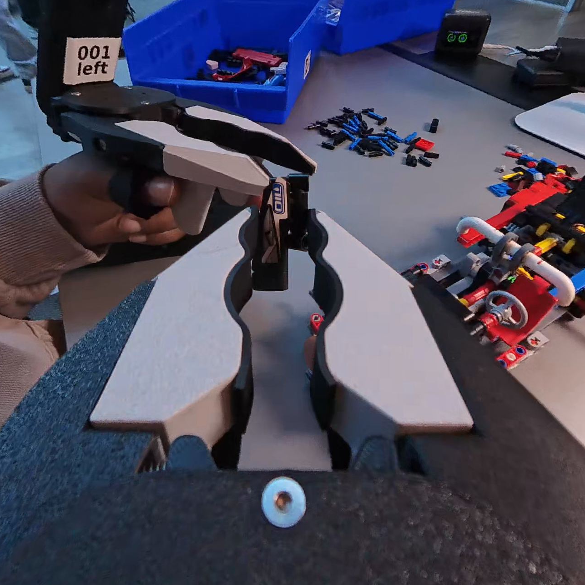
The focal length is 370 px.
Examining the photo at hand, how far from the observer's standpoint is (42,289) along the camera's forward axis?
0.268 m

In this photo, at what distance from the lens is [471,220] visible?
24.3 cm

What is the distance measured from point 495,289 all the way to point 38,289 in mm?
322

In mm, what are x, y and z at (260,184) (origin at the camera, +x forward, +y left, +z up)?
(179, 16, 57)

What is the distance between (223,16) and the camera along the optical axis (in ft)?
1.921

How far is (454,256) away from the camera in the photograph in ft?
1.006

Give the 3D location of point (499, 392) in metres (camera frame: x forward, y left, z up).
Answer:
(0.072, -0.038, -0.018)

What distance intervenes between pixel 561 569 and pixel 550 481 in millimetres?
11

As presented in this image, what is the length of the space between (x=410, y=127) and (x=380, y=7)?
0.302 metres

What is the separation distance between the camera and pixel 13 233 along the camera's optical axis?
9.11 inches

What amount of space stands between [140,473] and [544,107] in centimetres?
59.8

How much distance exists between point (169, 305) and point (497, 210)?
346mm

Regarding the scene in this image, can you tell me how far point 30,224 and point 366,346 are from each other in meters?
0.246

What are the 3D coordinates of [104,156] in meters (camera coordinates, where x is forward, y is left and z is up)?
(0.212, 0.115, 0.085)

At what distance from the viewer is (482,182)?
368 mm

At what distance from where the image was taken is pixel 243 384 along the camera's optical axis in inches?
2.91

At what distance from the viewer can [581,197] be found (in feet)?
0.801

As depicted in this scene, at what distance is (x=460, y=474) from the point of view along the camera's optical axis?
61mm
